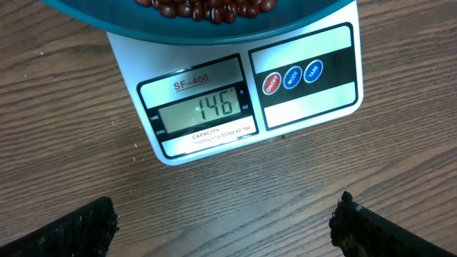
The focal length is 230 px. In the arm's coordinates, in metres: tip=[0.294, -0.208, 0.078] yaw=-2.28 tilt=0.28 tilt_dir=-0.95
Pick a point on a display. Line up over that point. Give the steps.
Display: at (213, 106)
Going straight down, the gripper lands at: (220, 151)
Offset right in the image ≈ -0.006 m
Offset up in the image ≈ 0.036 m
Image right, in the arm's axes = (cos(yaw), sin(yaw)) = (cos(-2.28), sin(-2.28)) = (-0.651, -0.759)
Image up, in the arm's axes = (-sin(yaw), cos(yaw)) = (0.759, -0.651)
Move = offset right · image right + offset up · image up = -0.006 · (-0.651, -0.759) + 0.036 · (0.759, -0.651) = (0.031, -0.019) m
Target = tip + move = (0.294, -0.208) + (0.031, -0.019) = (0.325, -0.227) m
Length of the move = √(0.031² + (-0.019)²) = 0.036 m
Lined up to begin with (within 0.02 m)? 0.036 ≥ 0.02, so no
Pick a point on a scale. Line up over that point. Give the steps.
Scale: at (223, 96)
Going straight down, the gripper lands at: (220, 151)
Offset right in the image ≈ 0.001 m
Offset up in the image ≈ 0.043 m
Image right, in the arm's axes = (cos(yaw), sin(yaw)) = (cos(-2.28), sin(-2.28)) = (-0.651, -0.759)
Image up, in the arm's axes = (-sin(yaw), cos(yaw)) = (0.759, -0.651)
Move = offset right · image right + offset up · image up = 0.001 · (-0.651, -0.759) + 0.043 · (0.759, -0.651) = (0.032, -0.029) m
Target = tip + move = (0.294, -0.208) + (0.032, -0.029) = (0.326, -0.237) m
Length of the move = √(0.032² + (-0.029)²) = 0.043 m
Lined up to begin with (within 0.02 m)? 0.043 ≥ 0.02, so no
